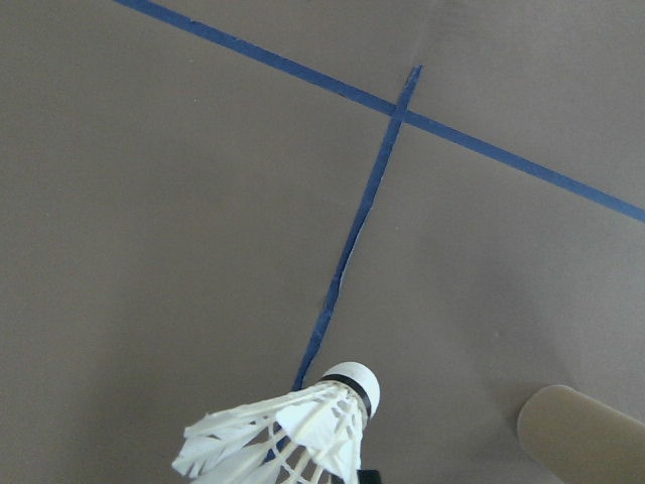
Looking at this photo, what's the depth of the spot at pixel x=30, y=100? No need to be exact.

311 millimeters

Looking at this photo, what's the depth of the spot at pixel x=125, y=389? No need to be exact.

324 millimeters

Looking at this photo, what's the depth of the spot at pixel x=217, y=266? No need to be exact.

330 millimeters

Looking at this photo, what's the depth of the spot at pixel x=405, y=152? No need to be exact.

341 millimeters

